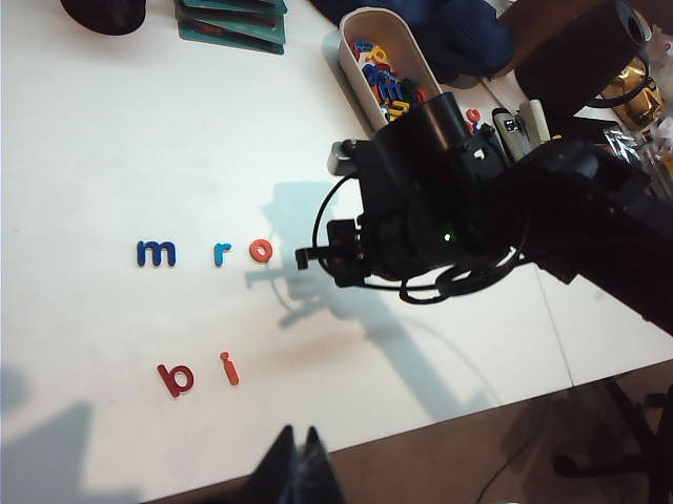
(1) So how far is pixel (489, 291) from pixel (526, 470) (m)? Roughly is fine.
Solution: approx 1.14 m
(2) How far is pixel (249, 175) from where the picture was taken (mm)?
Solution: Looks like 534 mm.
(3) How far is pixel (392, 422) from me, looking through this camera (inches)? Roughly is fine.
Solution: That's 20 in.
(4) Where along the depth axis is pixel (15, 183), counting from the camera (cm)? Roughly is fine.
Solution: 42 cm, roughly.
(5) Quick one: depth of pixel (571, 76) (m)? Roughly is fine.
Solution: That's 0.80 m.
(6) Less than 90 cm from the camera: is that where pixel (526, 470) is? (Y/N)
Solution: N
